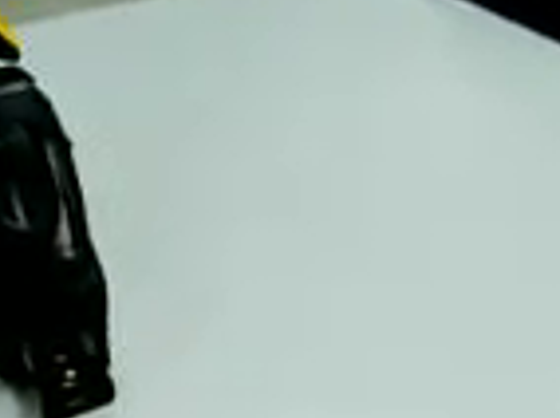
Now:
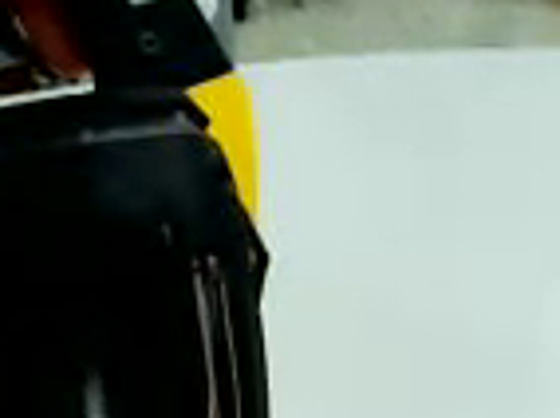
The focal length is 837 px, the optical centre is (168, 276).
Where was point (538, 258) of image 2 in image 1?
[240, 131]
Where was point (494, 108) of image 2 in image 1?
[205, 35]
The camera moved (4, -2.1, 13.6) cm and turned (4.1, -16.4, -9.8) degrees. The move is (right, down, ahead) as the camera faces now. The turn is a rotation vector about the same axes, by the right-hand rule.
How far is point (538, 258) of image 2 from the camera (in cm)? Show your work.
Same point in image 1: (240, 131)
Lens distortion: too large to triangulate
Estimated depth: about 25.6 cm
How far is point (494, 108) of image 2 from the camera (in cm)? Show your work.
Same point in image 1: (205, 35)
Lens distortion: too large to triangulate
Estimated depth: about 39.3 cm
